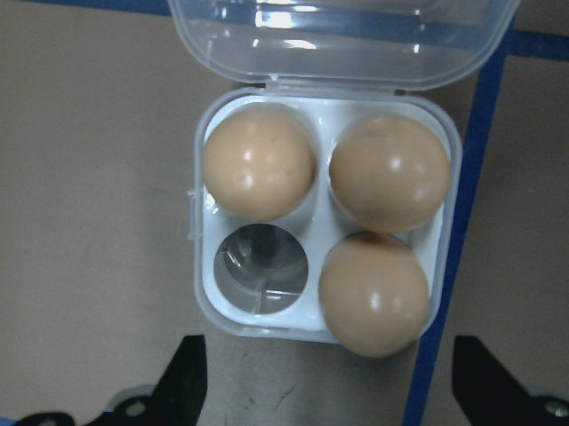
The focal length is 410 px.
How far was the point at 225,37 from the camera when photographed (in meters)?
0.183

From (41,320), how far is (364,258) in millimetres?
182

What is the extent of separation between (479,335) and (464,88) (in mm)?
119

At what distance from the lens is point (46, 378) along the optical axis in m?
0.231

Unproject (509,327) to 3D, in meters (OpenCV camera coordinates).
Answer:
(0.109, 0.056, 0.201)

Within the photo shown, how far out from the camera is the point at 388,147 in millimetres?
136

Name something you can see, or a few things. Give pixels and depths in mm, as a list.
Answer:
- square white egg tray [322,106]: 161 mm

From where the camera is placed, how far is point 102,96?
7.66 inches

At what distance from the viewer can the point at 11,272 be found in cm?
21.9

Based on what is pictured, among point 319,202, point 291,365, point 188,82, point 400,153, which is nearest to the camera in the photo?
point 400,153

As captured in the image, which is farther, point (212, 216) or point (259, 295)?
point (259, 295)

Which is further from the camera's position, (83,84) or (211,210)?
(83,84)

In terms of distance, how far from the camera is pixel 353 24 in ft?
0.580

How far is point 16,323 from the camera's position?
0.225m

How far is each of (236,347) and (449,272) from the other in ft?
0.376

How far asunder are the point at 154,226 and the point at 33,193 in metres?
0.064

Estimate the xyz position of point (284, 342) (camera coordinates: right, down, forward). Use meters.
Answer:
(-0.002, 0.067, 0.214)

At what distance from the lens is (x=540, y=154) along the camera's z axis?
184mm
